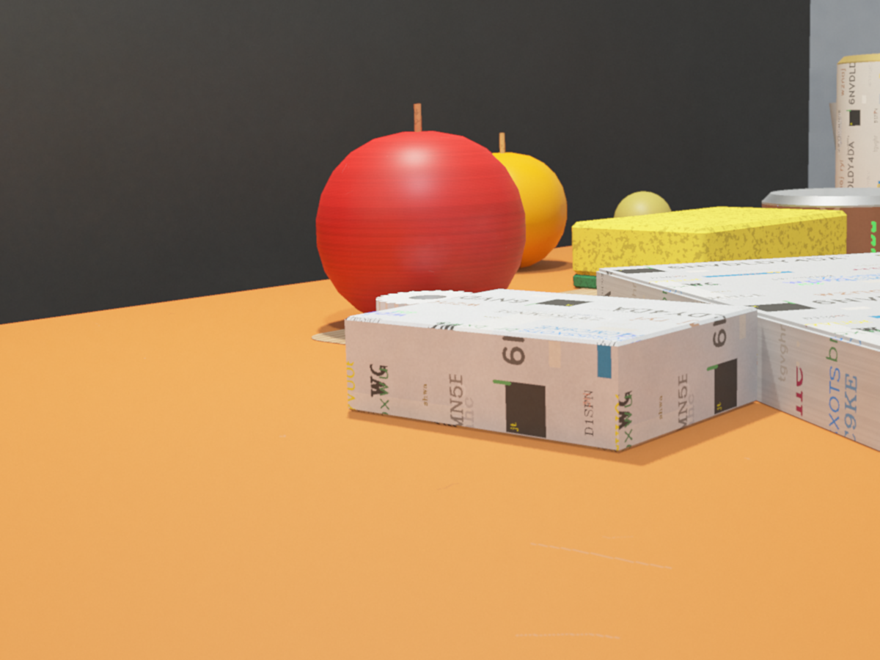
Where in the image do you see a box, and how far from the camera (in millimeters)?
[554, 365], 318 millimeters

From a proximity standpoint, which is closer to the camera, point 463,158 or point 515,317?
point 515,317

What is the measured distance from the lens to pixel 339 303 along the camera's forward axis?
1.921 feet

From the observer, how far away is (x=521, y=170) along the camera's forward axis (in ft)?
2.210

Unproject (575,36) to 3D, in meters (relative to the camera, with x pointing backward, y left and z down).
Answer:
(-1.081, -0.107, -0.233)

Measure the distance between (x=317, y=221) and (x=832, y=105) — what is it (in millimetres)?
597

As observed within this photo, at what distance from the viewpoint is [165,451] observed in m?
0.326

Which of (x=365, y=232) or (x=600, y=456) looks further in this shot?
(x=365, y=232)

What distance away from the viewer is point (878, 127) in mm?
853

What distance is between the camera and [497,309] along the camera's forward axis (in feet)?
1.204

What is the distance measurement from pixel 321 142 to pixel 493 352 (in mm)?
588

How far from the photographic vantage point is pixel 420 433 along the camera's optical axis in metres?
0.336

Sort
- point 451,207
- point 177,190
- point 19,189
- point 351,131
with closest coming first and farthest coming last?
point 451,207, point 19,189, point 177,190, point 351,131

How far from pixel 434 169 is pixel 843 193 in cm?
28.3

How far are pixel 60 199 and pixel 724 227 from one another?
1.256 ft

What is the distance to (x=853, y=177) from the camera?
870 millimetres

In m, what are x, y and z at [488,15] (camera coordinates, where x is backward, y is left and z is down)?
(-1.005, -0.036, -0.233)

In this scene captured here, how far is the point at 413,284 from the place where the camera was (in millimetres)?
478
